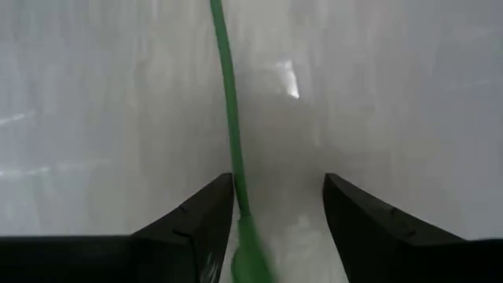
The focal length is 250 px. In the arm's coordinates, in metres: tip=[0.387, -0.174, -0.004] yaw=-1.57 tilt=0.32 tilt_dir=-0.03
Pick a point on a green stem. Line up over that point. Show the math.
Green stem: pixel (229, 103)
Spot straight below the gripper: (278, 186)
Offset right in the image: about -0.021 m
Offset up in the image: about 0.035 m
Image right, in the arm's axes = (cos(yaw), sin(yaw)) = (cos(-1.57), sin(-1.57)) = (0.001, -1.000)
Image up, in the arm's axes = (-sin(yaw), cos(yaw)) = (1.000, 0.001)
Move = offset right * image right + offset up * image up = -0.021 * (0.001, -1.000) + 0.035 * (1.000, 0.001) = (0.035, 0.021) m
Goal = tip + move = (0.387, -0.174) + (0.035, 0.021) = (0.422, -0.153) m
Length of the move = sqrt(0.035^2 + 0.021^2) = 0.041 m
Already lined up (within 0.02 m)? 0.041 >= 0.02, so no
